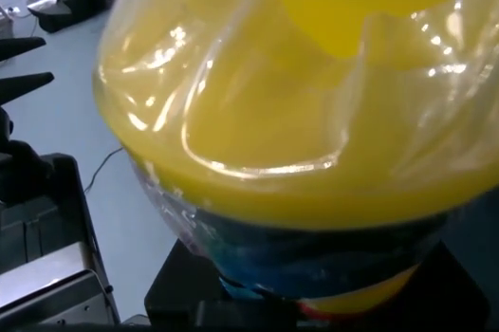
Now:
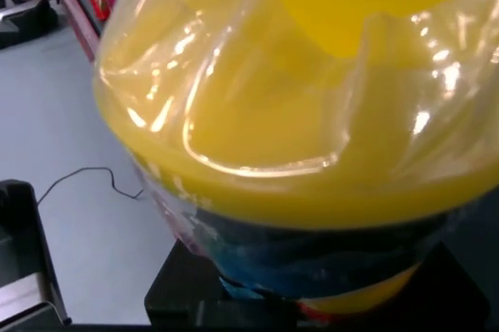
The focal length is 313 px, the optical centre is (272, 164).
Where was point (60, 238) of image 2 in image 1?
[113, 208]
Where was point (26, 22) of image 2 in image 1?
[77, 4]
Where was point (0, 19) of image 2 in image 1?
[55, 2]
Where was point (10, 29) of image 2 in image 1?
[64, 12]
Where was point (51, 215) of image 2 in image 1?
[105, 187]
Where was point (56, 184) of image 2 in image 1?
[108, 158]
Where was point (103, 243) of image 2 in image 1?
[152, 214]
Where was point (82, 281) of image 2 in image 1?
[133, 248]
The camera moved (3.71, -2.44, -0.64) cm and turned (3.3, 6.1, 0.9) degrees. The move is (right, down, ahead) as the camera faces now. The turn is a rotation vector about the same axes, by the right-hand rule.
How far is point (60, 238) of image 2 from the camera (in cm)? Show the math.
Match in image 1: (113, 208)
Lens distortion: small
Corrected for the turn = (113, 208) rotated by (-3.3, -6.1, -0.9) degrees = (67, 233)
Parallax in x = 67 - 60 = 7 px, too small to triangulate
Estimated depth ≈ 132.1 cm
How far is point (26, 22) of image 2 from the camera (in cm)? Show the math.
Match in image 1: (77, 4)
Lens distortion: small
Corrected for the turn = (77, 4) rotated by (-3.3, -6.1, -0.9) degrees = (31, 18)
Parallax in x = 31 - 26 = 5 px, too small to triangulate
Estimated depth ≈ 190.4 cm
